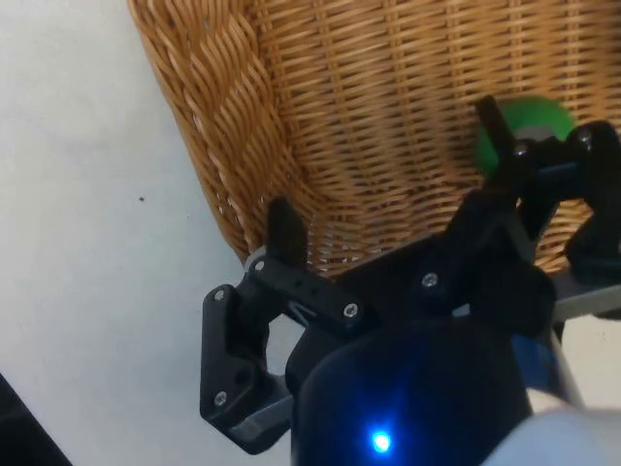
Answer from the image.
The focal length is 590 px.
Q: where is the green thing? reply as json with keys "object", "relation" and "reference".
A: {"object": "green round object", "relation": "in", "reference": "wicker basket"}
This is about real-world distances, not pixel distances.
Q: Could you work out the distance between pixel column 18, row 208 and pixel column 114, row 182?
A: 2.5 inches
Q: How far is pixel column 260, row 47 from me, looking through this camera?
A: 10.5 inches
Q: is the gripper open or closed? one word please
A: open
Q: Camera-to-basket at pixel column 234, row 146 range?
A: 10.1 inches
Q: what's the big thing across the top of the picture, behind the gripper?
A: it's a woven wicker basket.
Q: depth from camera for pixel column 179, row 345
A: 15.9 inches
